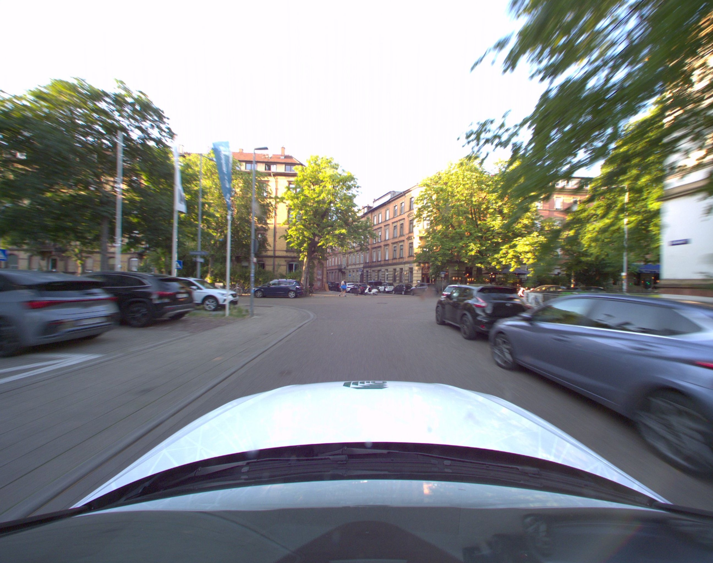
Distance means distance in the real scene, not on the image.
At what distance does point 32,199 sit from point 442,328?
15095 mm

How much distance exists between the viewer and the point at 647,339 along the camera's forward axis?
8.45 feet

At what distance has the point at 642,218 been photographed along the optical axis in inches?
184

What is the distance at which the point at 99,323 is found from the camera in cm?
580

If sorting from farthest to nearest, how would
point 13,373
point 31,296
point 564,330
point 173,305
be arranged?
1. point 173,305
2. point 31,296
3. point 13,373
4. point 564,330

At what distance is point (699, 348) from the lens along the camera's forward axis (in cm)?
218

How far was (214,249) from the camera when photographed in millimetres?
28197

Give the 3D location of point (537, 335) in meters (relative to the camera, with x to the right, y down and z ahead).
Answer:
(2.60, 0.81, 3.95)

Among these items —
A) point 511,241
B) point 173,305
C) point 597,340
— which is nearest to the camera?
point 597,340

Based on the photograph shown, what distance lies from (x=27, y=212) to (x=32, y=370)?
399 inches

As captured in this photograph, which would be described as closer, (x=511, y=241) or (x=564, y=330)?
(x=564, y=330)

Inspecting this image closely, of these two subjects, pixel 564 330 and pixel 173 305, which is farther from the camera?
pixel 173 305

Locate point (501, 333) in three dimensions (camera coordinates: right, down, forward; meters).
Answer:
(2.58, 0.96, 4.91)

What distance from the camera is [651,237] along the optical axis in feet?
17.1

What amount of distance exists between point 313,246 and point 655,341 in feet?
81.6

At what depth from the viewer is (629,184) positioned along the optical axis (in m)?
4.79

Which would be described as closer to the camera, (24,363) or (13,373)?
(13,373)

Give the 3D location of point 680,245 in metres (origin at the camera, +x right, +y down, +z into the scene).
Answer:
(12.29, -1.31, 10.28)

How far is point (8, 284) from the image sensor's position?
4.93 metres

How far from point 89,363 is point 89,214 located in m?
13.3

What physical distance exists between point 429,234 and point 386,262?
15.3 m

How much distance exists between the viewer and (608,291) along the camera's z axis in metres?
3.27

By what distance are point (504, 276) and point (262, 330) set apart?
98.4 ft
